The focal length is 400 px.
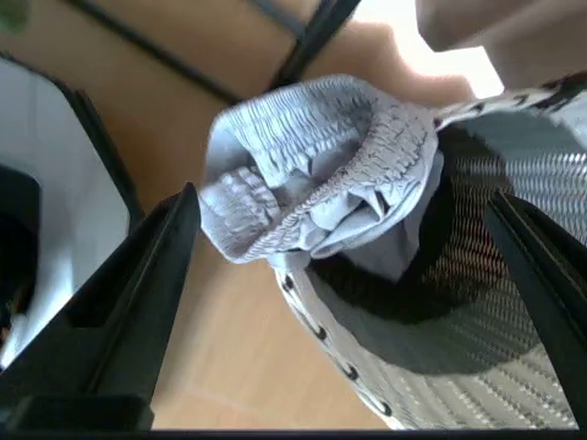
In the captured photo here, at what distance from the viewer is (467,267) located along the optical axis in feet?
2.436

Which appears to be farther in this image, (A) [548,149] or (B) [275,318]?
(B) [275,318]

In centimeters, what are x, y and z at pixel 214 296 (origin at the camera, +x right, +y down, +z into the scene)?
(-14.3, 14.2, 74.3)

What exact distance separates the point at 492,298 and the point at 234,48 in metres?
0.605

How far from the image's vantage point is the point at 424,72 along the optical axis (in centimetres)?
71.9

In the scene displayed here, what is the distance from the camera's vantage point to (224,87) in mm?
681

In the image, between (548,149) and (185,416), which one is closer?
(548,149)

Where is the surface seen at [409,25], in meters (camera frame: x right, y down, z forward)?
(0.209, -0.351, 0.703)

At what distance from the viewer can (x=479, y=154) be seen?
67.6cm

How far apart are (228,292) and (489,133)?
52.9 centimetres

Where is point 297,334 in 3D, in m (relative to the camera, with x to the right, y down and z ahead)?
(0.010, 0.226, 0.786)

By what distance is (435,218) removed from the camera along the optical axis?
2.554 ft

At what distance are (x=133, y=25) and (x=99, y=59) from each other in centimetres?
7.6

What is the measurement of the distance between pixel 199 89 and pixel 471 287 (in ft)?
1.945

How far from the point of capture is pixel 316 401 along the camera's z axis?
0.822m

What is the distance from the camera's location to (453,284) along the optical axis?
0.741 meters

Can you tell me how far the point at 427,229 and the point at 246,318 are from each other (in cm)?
39.5

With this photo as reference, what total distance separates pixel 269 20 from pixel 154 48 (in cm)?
19.2

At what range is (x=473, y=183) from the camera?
2.387 feet

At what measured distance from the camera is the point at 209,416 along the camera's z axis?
0.782 metres
